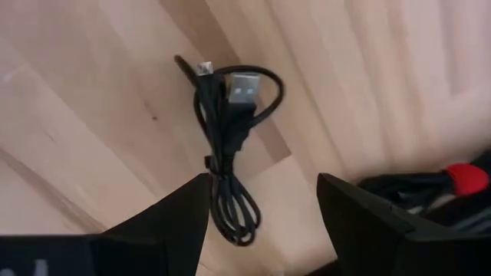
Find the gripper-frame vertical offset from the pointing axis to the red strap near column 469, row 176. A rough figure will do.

3cm down

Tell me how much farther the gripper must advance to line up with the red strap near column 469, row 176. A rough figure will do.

Around 5cm

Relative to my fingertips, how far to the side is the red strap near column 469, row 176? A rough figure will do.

14cm right

